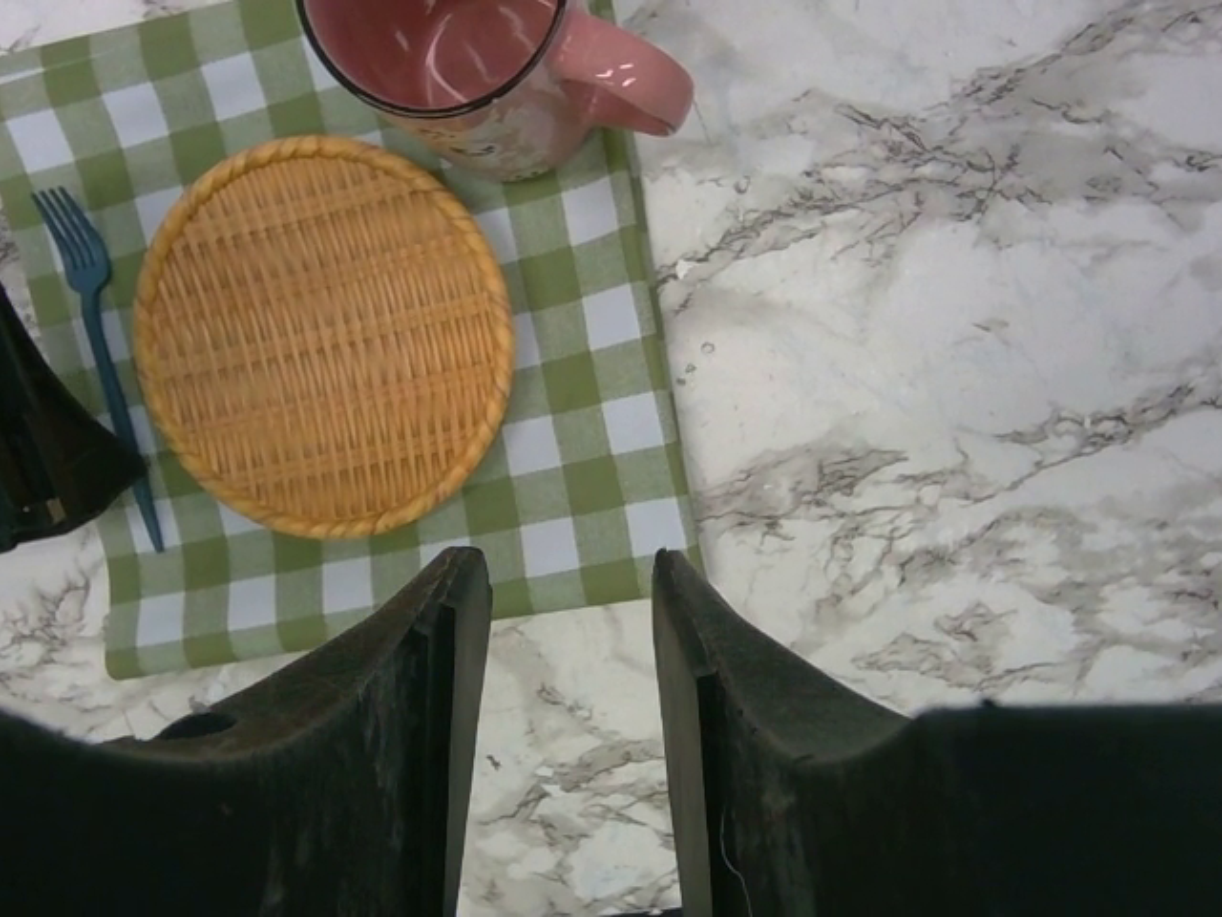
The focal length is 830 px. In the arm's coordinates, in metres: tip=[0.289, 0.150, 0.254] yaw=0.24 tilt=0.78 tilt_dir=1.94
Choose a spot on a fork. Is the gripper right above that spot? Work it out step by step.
Fork: pixel (77, 239)
Spot straight below the gripper: (653, 454)
Offset right in the image ≈ -0.278 m
Offset up in the image ≈ 0.105 m
Image right, in the arm's axes = (cos(yaw), sin(yaw)) = (cos(0.24), sin(0.24)) = (0.971, 0.238)
Image up, in the arm's axes = (-sin(yaw), cos(yaw)) = (-0.238, 0.971)
Move = offset right × image right + offset up × image up = -0.278 × (0.971, 0.238) + 0.105 × (-0.238, 0.971) = (-0.295, 0.036) m
Target = tip + move = (0.289, 0.150) + (-0.295, 0.036) = (-0.006, 0.186) m
Length of the move = √((-0.295)² + 0.036²) = 0.297 m
Lined up (within 0.02 m)? 0.297 ≥ 0.02, so no
